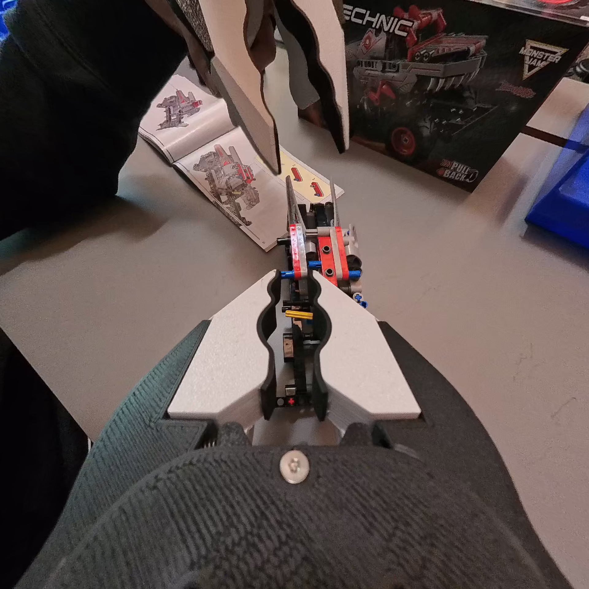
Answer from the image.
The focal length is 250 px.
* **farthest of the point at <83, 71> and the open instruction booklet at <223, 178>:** the open instruction booklet at <223, 178>
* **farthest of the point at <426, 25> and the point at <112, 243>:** the point at <112, 243>
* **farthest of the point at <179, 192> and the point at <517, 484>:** the point at <179, 192>
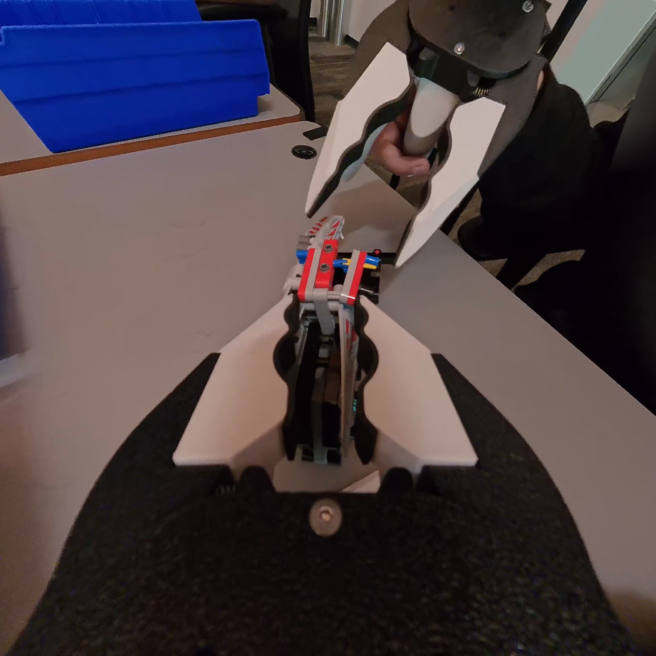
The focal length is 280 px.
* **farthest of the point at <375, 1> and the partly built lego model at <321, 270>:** the point at <375, 1>
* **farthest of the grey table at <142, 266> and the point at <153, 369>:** the grey table at <142, 266>
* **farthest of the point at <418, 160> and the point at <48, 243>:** the point at <48, 243>
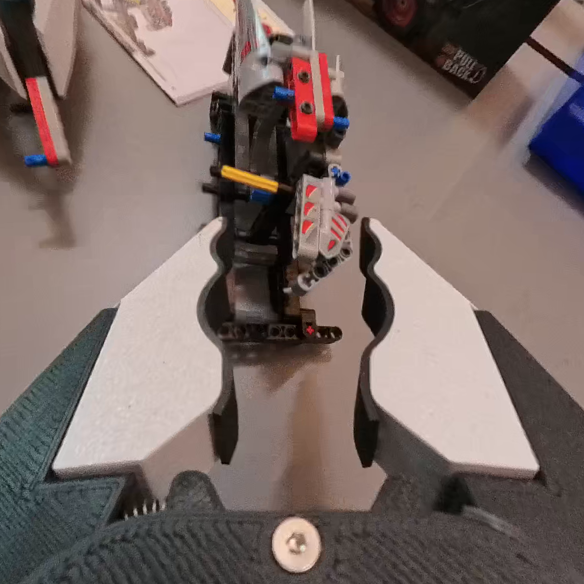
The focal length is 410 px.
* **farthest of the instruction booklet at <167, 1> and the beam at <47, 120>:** the instruction booklet
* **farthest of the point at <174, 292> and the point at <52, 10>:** the point at <52, 10>
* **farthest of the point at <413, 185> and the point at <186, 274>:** the point at <413, 185>
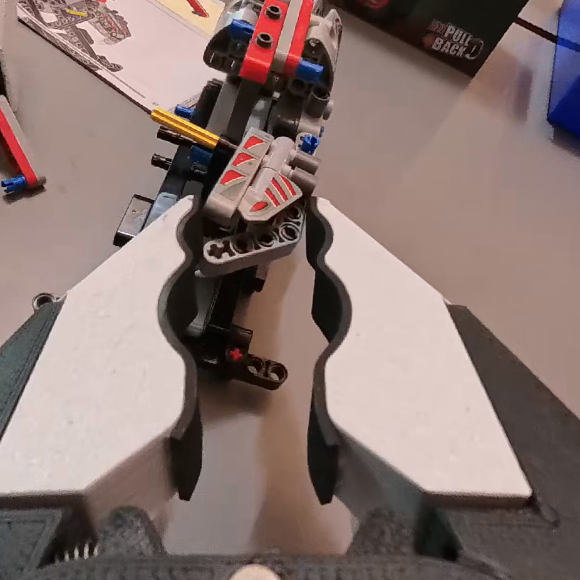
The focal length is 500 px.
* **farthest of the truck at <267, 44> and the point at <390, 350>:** the truck at <267, 44>
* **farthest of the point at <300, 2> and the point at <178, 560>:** the point at <300, 2>
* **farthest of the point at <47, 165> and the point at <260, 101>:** the point at <47, 165>
